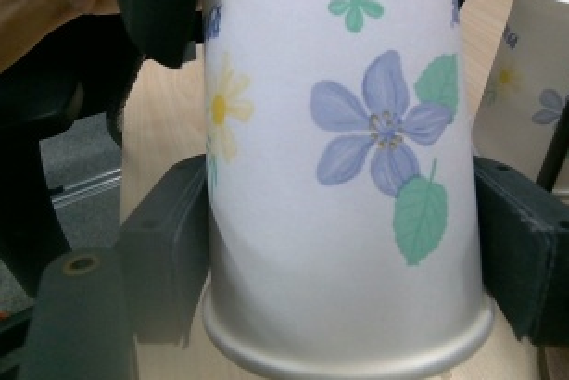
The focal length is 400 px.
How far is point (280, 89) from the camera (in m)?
0.06
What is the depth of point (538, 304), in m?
0.06
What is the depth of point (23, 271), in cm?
44.7
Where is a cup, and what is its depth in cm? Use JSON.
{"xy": [347, 297], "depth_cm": 5.8}
